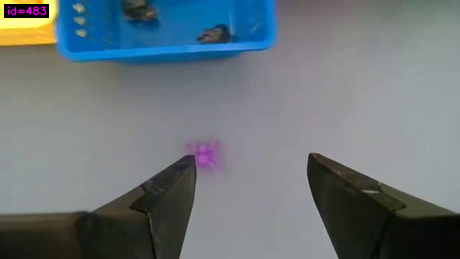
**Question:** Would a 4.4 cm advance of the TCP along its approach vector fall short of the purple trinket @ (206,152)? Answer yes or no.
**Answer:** Yes

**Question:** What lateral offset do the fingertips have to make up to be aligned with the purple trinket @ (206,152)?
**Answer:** 2.7 cm left

